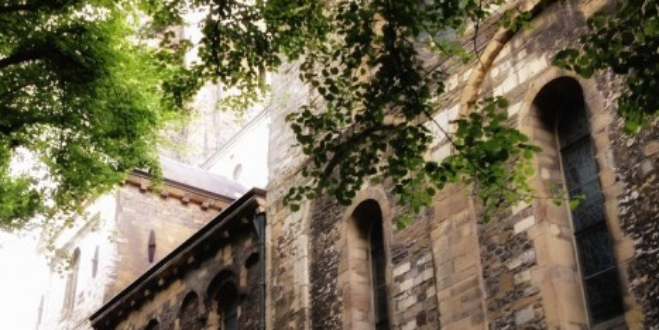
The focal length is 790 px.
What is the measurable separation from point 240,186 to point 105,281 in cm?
569

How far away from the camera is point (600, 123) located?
27.2ft

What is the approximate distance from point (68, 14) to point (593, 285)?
7.60 meters

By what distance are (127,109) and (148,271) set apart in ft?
23.1

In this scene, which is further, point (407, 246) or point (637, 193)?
point (407, 246)

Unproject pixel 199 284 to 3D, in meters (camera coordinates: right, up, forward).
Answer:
(-2.59, -2.38, 15.67)

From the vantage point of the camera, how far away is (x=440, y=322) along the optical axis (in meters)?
9.24

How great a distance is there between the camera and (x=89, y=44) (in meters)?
10.7

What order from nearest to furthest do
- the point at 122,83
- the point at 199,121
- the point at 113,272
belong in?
1. the point at 122,83
2. the point at 113,272
3. the point at 199,121

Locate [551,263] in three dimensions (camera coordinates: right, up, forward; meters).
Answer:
(2.29, -1.01, 8.26)

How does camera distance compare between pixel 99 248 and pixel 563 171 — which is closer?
pixel 563 171

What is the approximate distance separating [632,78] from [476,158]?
4.62 feet

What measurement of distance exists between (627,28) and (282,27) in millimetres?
4127

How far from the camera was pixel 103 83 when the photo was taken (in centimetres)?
1098

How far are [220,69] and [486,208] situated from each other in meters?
3.46

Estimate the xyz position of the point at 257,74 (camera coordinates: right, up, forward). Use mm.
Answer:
(-812, 1026, 8870)

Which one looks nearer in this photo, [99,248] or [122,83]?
[122,83]

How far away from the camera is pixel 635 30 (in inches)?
218

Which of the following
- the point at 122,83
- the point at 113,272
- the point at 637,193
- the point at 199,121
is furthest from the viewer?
the point at 199,121

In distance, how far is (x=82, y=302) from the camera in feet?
74.3

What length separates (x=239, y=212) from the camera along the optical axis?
14.3 meters

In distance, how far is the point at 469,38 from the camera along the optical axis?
35.1ft

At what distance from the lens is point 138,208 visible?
22.4m
